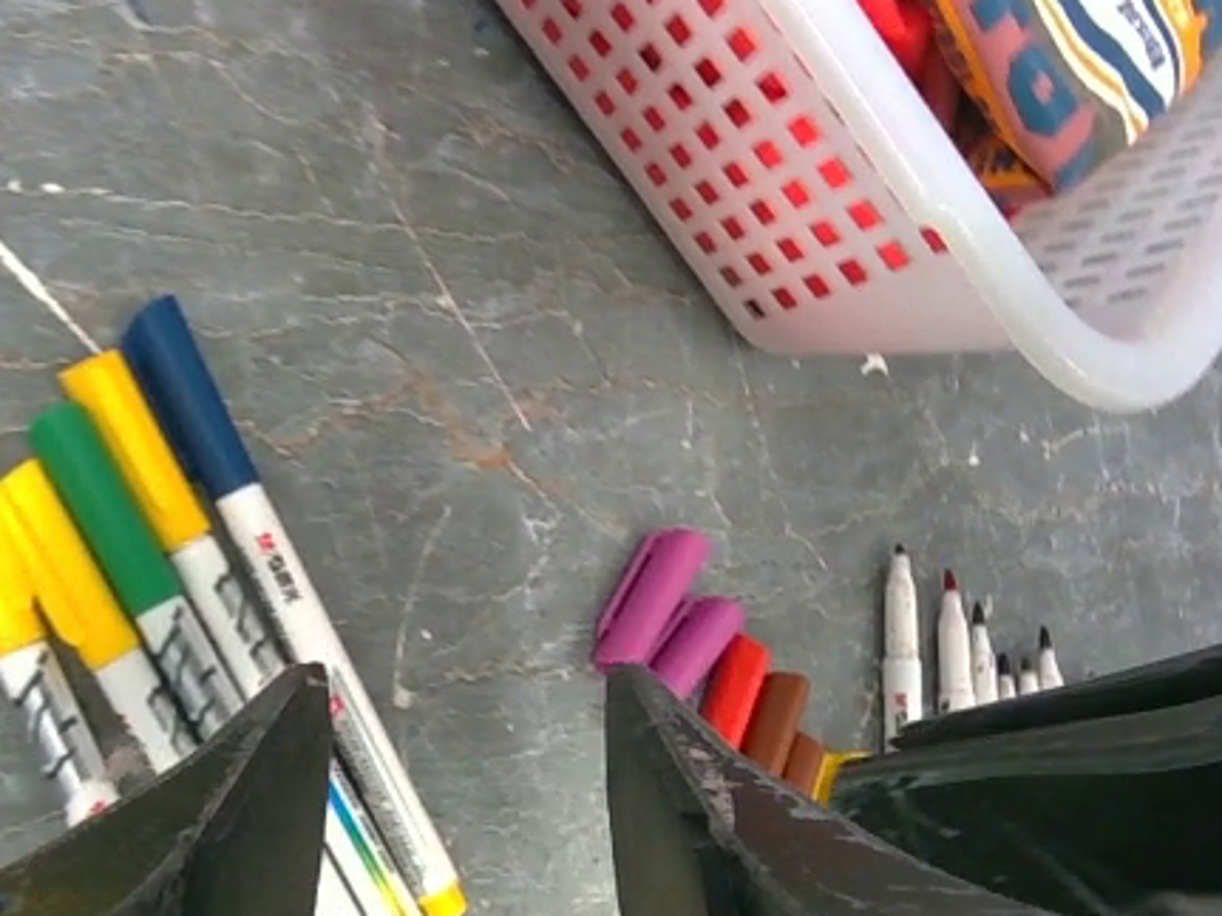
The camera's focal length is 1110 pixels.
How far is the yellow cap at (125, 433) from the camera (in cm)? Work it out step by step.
True size ≈ 4.0 cm
Edges: (87, 360), (183, 544)
Size in pixels = √((183 − 87)² + (544 − 360)²) = 208 px
Distance from the camera = focal length × true size / size in pixels = 1110 × 4.0 / 208 = 21.3 cm
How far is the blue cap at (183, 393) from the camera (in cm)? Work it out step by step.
True size ≈ 4.0 cm
Edges: (142, 311), (232, 491)
Size in pixels = √((232 − 142)² + (491 − 311)²) = 201 px
Distance from the camera = focal length × true size / size in pixels = 1110 × 4.0 / 201 = 22.1 cm
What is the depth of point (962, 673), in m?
0.309
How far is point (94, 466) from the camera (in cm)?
20.8
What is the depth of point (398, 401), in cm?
25.3
